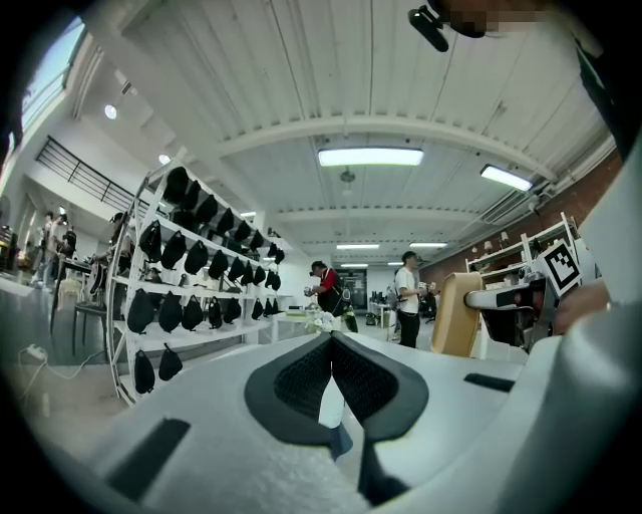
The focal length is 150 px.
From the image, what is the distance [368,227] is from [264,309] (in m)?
3.18

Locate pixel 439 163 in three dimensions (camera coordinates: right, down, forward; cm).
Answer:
(169.9, -138.3, 170.1)

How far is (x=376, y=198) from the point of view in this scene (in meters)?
2.72

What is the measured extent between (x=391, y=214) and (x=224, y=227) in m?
2.97

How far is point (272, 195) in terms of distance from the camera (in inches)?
107.44

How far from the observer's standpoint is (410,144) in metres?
1.52

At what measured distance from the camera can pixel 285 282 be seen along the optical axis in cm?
547.4

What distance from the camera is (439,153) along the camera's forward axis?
153.3cm

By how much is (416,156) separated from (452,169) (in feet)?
3.58

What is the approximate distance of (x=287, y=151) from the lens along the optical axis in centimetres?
176.9

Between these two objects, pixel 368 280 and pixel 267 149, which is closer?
pixel 267 149

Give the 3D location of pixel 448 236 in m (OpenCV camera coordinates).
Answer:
(4.016, -0.665, 4.075)

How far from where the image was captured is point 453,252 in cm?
457.5

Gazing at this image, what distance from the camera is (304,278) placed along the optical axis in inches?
214.42

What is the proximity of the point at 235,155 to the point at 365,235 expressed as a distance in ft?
12.24

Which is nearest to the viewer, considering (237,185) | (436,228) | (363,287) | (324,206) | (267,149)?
(267,149)

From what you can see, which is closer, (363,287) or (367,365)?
(367,365)

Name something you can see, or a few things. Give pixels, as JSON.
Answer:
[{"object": "container", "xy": [457, 313]}]
